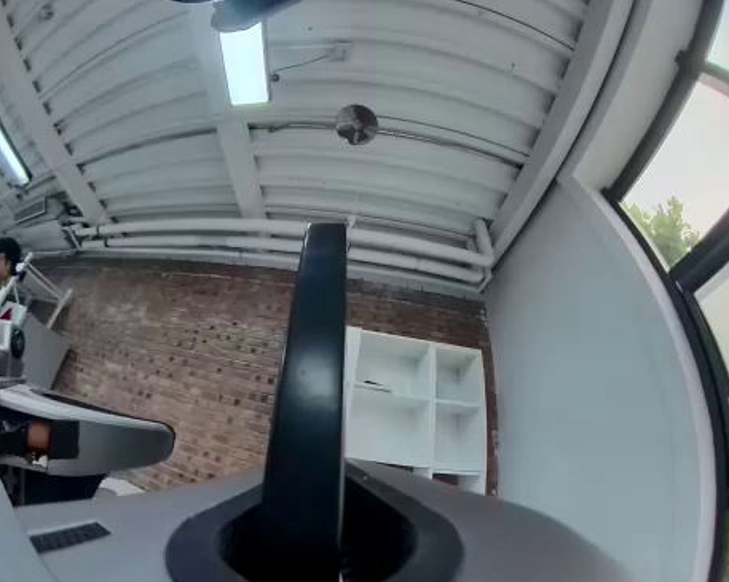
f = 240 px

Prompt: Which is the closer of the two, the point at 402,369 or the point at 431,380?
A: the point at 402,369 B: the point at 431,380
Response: B

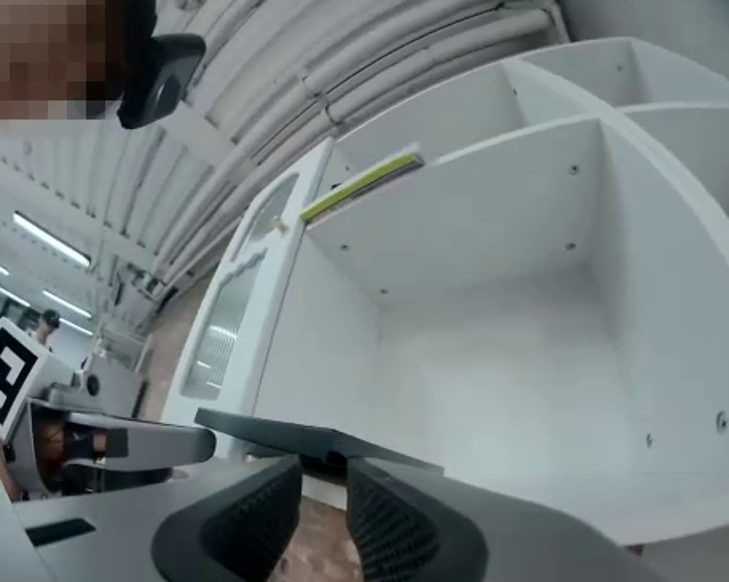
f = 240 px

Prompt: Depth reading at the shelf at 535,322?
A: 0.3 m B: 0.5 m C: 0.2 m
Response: A

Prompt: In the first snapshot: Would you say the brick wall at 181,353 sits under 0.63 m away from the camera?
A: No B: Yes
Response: A

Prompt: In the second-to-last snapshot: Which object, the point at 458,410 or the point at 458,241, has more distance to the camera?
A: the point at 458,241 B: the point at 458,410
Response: A

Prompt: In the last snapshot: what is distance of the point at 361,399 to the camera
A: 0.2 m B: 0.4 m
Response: B

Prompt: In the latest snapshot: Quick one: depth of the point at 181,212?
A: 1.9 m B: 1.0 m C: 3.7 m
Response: A

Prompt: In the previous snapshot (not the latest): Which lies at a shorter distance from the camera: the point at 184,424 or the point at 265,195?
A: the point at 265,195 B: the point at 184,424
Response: B

